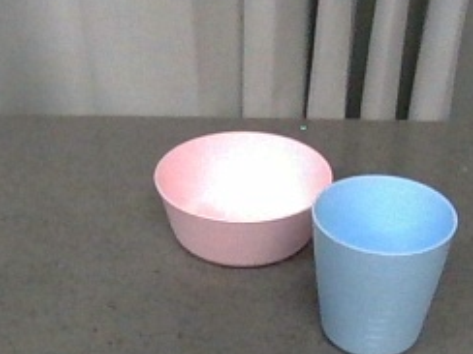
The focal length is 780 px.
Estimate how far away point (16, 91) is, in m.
0.73
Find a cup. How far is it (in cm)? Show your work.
Position in the image: (382, 231)
Edge pixels: (341, 348), (398, 177)
Size in pixels = √((398 − 341)² + (348 − 177)²) = 180 px
Physical size ≈ 10.3 cm
Depth = focal length × physical size ÷ size in pixels = 780 × 10.3 ÷ 180 = 44.6 cm
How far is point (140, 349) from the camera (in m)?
0.45
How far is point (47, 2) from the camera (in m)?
0.68
